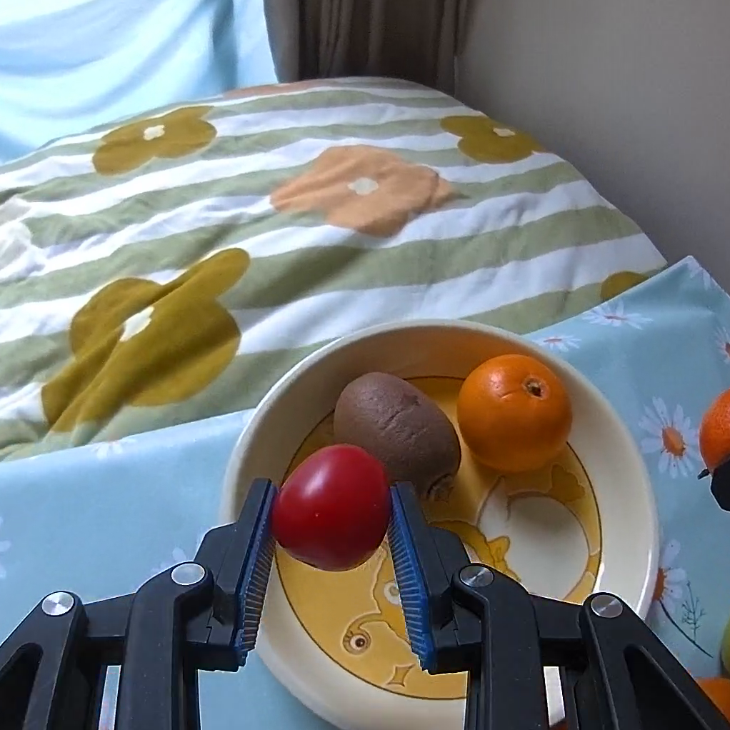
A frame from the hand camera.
If the red tomato at <330, 508> marks the destination, how far should the kiwi at <381, 415> travel left/right, up/down and forward/back as the camera sees it?
A: right by 1 inch, down by 1 inch, back by 3 inches B: left by 1 inch, down by 1 inch, back by 3 inches
B: left by 1 inch, down by 1 inch, back by 3 inches
So the gripper opens to 0.7 inches. Is the red tomato at <330, 508> narrow enough for it?
A: Yes B: No
B: No
